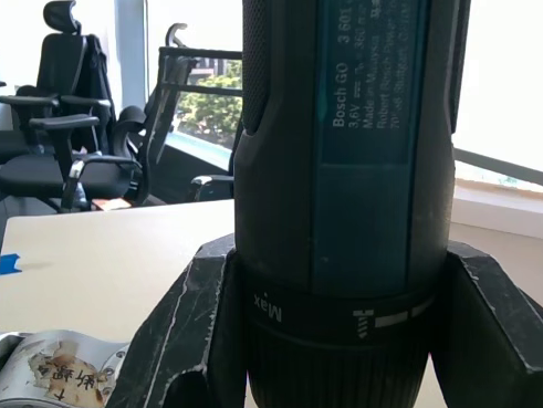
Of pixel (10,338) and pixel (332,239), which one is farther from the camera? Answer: pixel (10,338)
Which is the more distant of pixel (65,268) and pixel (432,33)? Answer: pixel (65,268)
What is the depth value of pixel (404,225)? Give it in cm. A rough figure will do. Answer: 7 centimetres
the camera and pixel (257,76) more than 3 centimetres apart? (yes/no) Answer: yes
